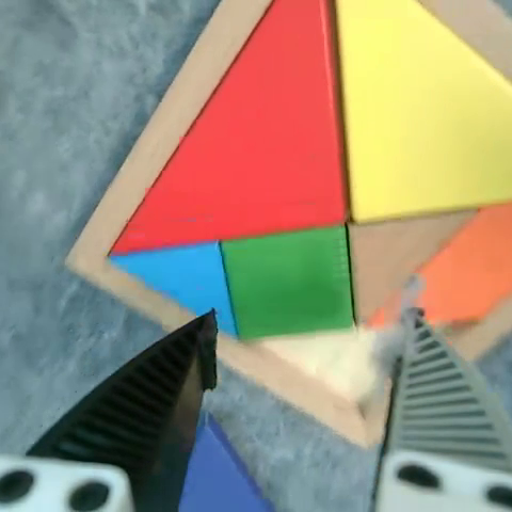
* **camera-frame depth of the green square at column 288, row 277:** 14 cm
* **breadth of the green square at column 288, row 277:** 3 cm
